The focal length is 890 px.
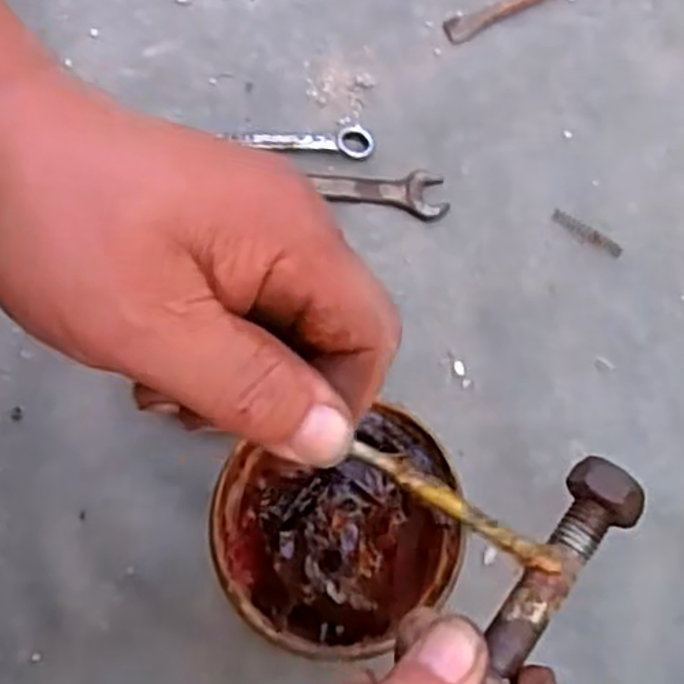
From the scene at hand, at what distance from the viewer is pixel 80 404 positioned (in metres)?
0.589

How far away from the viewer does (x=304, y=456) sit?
227 millimetres

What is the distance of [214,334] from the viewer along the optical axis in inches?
8.35

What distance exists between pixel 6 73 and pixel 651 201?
1.754 ft

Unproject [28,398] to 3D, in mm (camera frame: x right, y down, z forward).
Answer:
(-200, 33, 585)

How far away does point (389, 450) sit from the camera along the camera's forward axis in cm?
47.5

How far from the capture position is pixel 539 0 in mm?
693

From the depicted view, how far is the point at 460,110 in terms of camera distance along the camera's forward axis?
2.184 feet

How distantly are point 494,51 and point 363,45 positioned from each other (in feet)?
0.347

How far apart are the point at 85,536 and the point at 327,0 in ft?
1.423

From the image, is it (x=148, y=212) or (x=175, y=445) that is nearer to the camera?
(x=148, y=212)

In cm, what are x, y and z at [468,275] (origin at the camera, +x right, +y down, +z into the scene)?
(9.0, -4.8, 62.3)

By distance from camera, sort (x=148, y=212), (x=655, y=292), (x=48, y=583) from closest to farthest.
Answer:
1. (x=148, y=212)
2. (x=48, y=583)
3. (x=655, y=292)

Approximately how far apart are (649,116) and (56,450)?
0.491 metres

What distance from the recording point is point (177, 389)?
21.3 cm

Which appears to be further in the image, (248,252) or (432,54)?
(432,54)

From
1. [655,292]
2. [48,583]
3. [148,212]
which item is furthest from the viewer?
[655,292]

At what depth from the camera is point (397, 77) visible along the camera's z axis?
66.9cm

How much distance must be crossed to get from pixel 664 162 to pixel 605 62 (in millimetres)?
98

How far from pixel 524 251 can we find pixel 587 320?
6.6cm

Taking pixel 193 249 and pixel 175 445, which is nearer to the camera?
pixel 193 249

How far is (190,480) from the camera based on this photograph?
580 mm

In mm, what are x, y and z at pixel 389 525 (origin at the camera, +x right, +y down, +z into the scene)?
(25, 91, 470)
